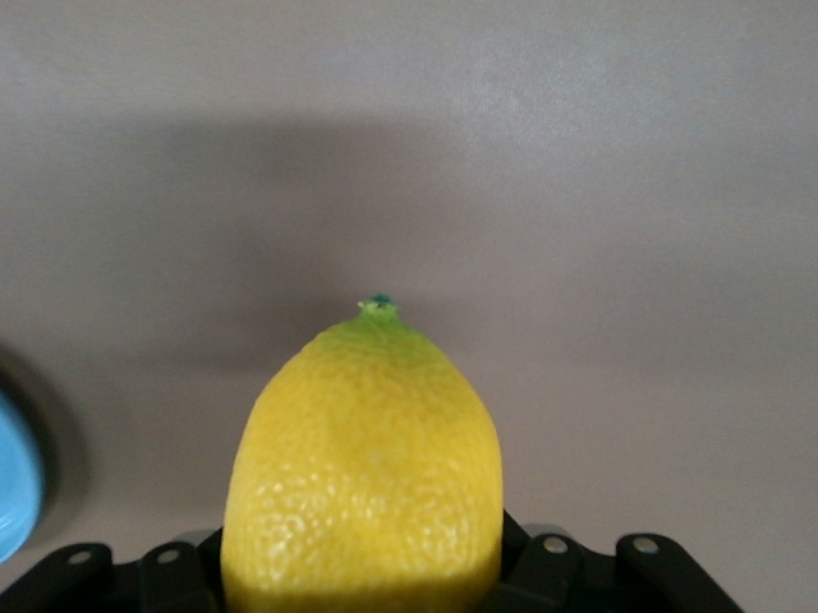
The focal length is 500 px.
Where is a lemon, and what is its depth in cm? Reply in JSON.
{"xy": [364, 497], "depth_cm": 8.6}
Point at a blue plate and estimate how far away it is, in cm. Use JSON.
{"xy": [21, 460], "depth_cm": 31.8}
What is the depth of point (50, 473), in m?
0.350
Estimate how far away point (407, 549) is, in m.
0.085
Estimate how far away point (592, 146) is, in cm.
26.6
